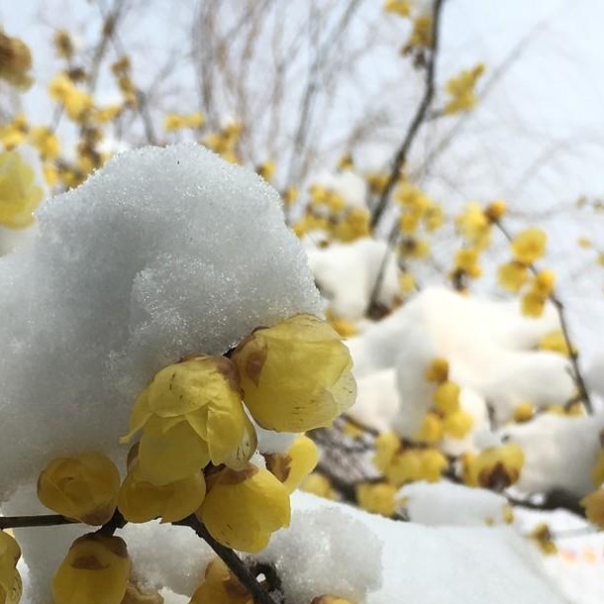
(1) distance camera the white snow pile near (91, 320)
A) 339 mm B) 155 mm
Solution: B)
(2) How far off is the yellow flower near (191, 421) from whoever took this picture?
A) 46 mm B) 136 mm C) 66 mm D) 95 mm
Solution: B)
(3) i need the depth for point (72, 580)
A) 153 mm B) 99 mm
Solution: A)
(4) Distance of point (131, 176) from the lens?
A) 155 mm B) 91 mm
Solution: A)
(5) Is point (240, 259) in excess of 200 mm from the lens?
A) Yes B) No
Solution: B)
(6) How far is point (84, 431) from me, looking through this camera?
A) 253 mm B) 157 mm C) 409 mm
Solution: B)
(7) So how far is the white snow pile near (91, 320) from the yellow flower near (191, 421)?
A) 14 mm B) 29 mm
Solution: B)
